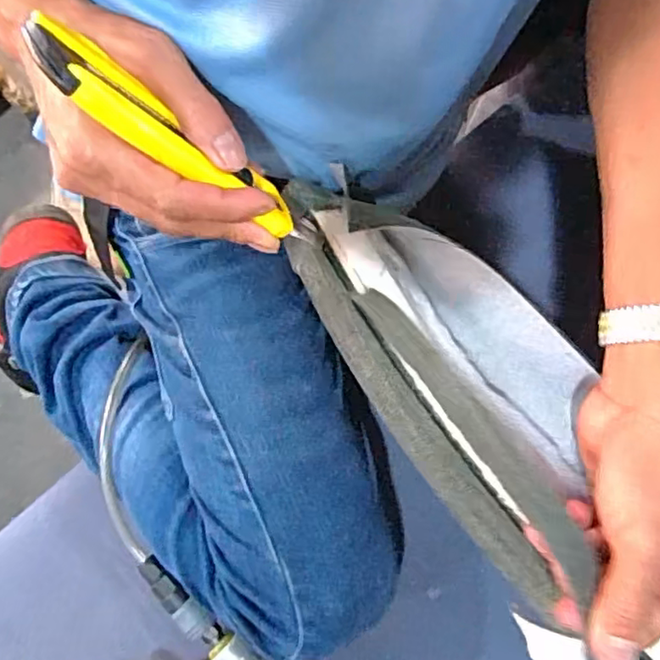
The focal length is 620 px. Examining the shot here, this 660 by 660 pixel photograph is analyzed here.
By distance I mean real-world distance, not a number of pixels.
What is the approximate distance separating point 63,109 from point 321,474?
268 millimetres

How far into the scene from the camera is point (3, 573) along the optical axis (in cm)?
53.5

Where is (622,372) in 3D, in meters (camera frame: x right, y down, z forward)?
(0.137, 0.020, 0.278)

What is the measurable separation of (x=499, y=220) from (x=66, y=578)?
0.498m

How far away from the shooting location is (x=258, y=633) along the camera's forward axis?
430mm

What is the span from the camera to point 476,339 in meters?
0.346

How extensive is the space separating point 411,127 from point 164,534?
323 millimetres

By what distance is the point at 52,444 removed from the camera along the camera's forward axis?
129.3 centimetres

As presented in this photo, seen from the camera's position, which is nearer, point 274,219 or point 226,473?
point 274,219

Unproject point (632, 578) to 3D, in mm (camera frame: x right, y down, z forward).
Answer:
(128, 105, 251)

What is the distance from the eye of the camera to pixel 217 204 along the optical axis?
0.291 m

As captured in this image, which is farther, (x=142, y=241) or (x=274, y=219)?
(x=142, y=241)

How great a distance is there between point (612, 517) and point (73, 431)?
42.2 cm

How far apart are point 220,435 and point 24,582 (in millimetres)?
256

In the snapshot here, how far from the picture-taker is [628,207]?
0.908 feet

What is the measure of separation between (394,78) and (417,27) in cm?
2.8

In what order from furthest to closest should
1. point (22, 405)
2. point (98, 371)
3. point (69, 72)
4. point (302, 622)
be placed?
1. point (22, 405)
2. point (98, 371)
3. point (302, 622)
4. point (69, 72)

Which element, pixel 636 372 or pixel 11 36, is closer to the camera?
pixel 636 372

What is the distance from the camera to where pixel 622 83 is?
10.86 inches

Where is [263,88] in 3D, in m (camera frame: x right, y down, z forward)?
(-0.031, -0.117, 0.299)

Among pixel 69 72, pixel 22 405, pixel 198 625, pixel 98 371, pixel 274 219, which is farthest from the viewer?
pixel 22 405

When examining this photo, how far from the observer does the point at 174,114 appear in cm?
28.6

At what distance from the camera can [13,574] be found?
1.749 feet
